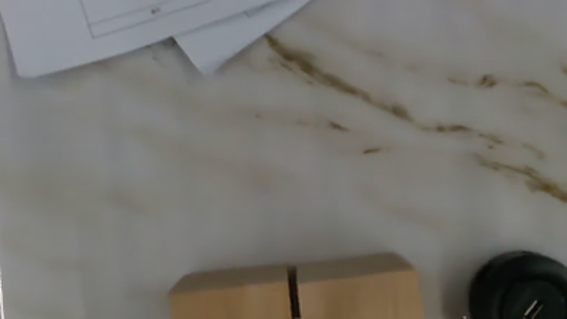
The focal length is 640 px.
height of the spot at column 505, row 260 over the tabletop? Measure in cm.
It's 1.6 centimetres up.
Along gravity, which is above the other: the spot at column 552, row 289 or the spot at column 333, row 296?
It's the spot at column 333, row 296.
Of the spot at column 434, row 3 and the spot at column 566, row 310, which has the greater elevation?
It's the spot at column 566, row 310.
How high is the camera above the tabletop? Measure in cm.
It's 37.6 centimetres up.
